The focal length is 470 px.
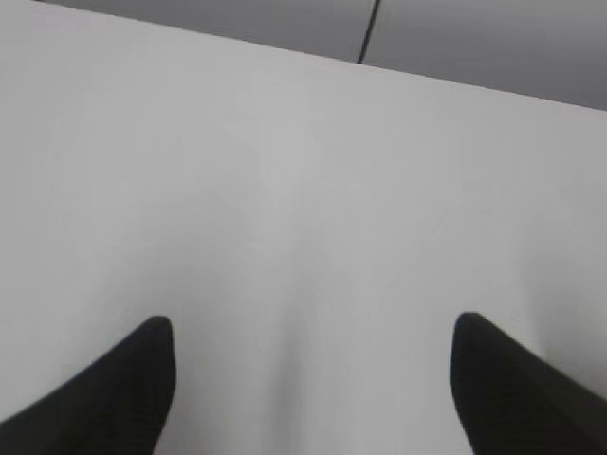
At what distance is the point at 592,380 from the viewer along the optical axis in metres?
0.328

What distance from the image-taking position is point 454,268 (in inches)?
14.27

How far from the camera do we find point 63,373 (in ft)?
0.892

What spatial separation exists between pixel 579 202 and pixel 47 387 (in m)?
0.444

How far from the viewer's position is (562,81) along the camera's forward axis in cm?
60.1

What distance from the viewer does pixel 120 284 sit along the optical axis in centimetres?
30.8

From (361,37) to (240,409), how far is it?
0.448 meters

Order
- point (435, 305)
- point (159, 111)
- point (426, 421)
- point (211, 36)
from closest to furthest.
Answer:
1. point (426, 421)
2. point (435, 305)
3. point (159, 111)
4. point (211, 36)

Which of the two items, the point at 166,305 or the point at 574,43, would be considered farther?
the point at 574,43

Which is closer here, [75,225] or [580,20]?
[75,225]

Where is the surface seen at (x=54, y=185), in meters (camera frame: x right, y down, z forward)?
(-0.182, -0.019, 0.343)

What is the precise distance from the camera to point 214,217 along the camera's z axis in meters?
0.351

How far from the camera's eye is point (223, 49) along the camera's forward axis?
470 millimetres

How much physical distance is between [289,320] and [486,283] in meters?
0.157

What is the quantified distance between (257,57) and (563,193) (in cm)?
32.1

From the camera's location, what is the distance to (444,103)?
480mm

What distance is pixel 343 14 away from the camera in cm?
54.5

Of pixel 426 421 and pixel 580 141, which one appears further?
pixel 580 141

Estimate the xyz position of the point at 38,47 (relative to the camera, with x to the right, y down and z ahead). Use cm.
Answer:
(-23.9, -14.8, 42.4)

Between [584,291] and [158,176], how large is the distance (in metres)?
0.347

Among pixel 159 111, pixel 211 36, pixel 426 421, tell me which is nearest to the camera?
pixel 426 421

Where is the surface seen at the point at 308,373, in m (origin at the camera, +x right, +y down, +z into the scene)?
(0.003, 0.102, 0.296)

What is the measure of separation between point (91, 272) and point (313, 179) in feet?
0.595
